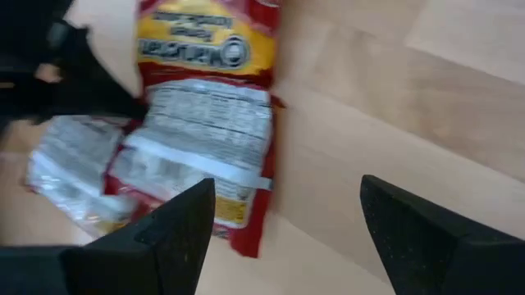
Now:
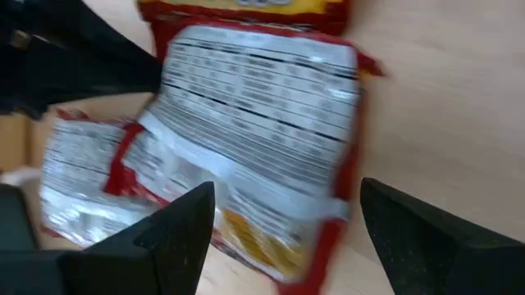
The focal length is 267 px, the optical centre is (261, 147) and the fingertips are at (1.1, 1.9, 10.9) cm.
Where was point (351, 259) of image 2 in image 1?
[275, 222]
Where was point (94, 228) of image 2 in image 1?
[81, 200]
